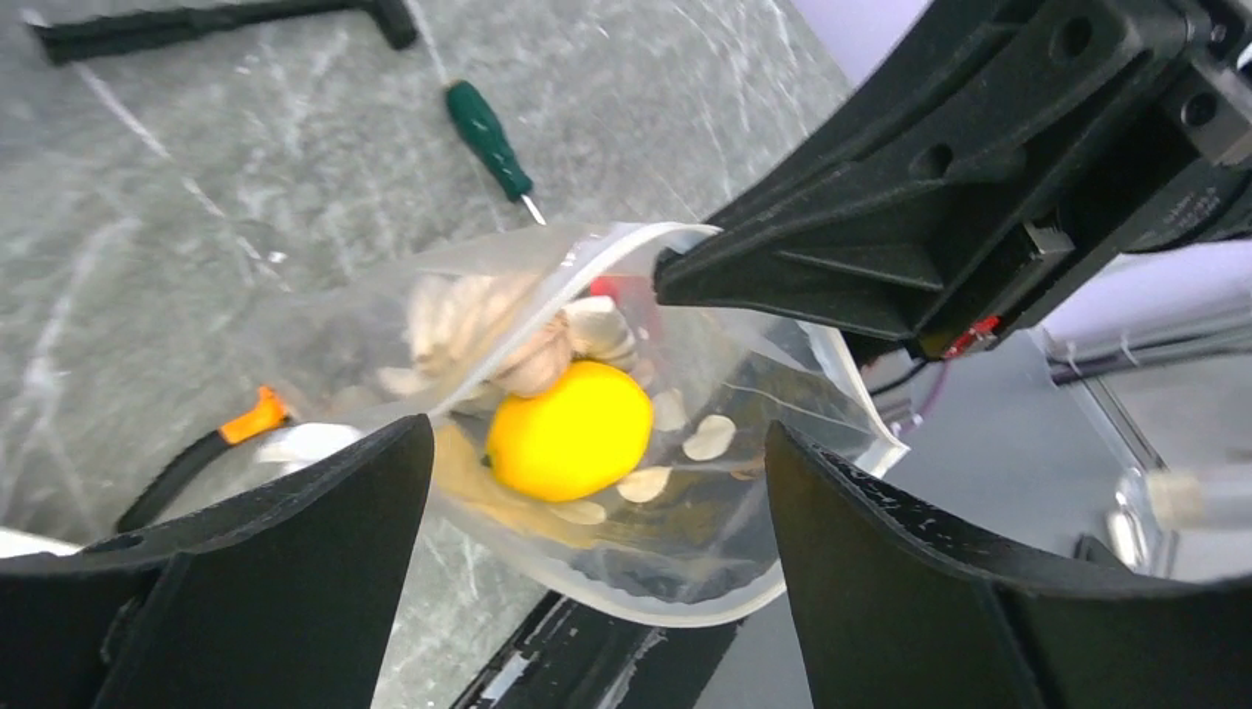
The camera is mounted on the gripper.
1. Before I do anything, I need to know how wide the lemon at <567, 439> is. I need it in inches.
My estimate is 2.0 in.
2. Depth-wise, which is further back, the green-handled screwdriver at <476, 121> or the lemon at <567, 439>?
It's the green-handled screwdriver.
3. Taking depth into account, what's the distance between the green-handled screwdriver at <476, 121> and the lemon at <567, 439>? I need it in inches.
Around 9.9 in, point to point.
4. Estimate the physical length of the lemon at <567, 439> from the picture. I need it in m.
I'd say 0.081 m.
